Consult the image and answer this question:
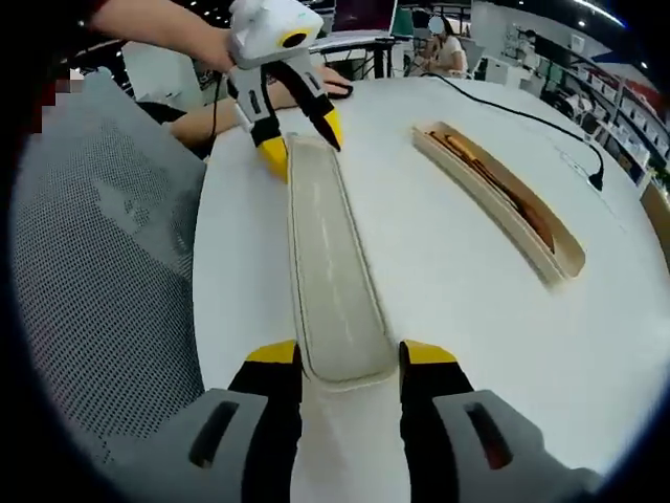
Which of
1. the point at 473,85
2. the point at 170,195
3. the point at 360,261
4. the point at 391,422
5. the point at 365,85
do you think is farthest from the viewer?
the point at 473,85

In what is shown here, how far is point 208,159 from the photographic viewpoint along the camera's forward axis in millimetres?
297

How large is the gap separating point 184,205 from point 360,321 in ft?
0.856

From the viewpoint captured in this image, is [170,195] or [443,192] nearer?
[443,192]

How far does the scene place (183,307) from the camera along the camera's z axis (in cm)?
16.4

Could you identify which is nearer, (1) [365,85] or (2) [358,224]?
(2) [358,224]

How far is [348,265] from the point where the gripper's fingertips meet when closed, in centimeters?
4.8

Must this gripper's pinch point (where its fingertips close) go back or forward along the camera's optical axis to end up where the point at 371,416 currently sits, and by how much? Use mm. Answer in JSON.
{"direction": "back", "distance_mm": 29}

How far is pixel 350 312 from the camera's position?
129mm

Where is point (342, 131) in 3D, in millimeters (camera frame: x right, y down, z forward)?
(-5, -155, 277)

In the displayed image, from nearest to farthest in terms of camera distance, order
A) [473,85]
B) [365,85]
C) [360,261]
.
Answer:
[360,261] → [365,85] → [473,85]

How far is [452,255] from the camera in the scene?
0.153 m

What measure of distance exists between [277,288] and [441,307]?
114 mm

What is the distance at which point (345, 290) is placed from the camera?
138 millimetres

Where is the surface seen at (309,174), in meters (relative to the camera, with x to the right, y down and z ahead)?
(-0.034, -0.064, 0.193)

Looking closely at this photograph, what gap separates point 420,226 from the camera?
0.560 feet

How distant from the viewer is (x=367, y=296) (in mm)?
138

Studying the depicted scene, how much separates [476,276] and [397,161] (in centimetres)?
14.5

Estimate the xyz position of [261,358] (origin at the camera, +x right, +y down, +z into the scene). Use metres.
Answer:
(-0.038, 0.051, 0.085)

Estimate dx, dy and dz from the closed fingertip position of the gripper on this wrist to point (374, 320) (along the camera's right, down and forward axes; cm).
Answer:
(0.6, -1.0, 0.0)

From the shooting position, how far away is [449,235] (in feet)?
0.535

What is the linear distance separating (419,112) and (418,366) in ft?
1.196

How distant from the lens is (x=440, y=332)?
122 millimetres

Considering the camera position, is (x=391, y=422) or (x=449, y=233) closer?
(x=391, y=422)

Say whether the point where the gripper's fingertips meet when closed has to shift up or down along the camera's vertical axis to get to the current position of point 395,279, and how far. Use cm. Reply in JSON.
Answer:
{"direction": "up", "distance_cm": 3.1}

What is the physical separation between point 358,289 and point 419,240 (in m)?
0.062

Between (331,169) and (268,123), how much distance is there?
77 millimetres
